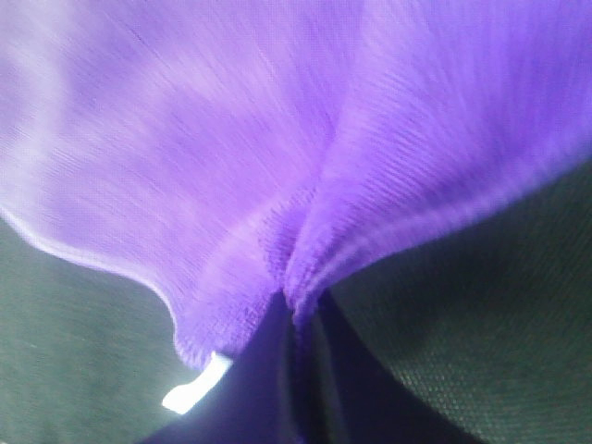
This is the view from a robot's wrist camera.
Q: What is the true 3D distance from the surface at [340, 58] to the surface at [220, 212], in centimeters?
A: About 5.9 centimeters.
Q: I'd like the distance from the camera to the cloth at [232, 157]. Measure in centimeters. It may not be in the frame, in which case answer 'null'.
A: About 14.2 centimeters.
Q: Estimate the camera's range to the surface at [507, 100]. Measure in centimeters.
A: About 11.0 centimeters.
